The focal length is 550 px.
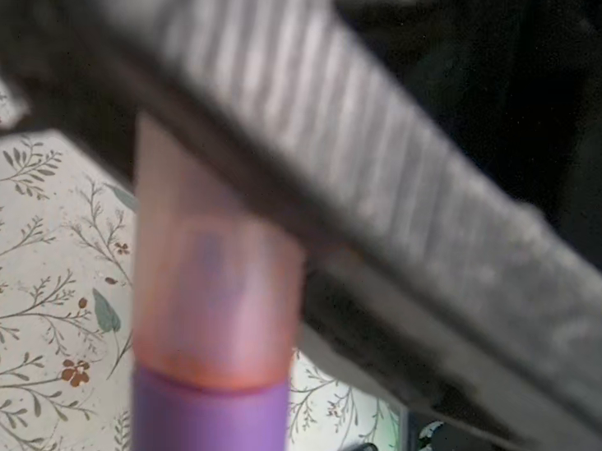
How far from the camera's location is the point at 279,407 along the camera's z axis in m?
0.044

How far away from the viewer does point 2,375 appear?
0.277 metres

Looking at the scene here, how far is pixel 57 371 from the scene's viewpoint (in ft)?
0.991

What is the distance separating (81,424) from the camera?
292mm

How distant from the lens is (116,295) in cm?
36.6
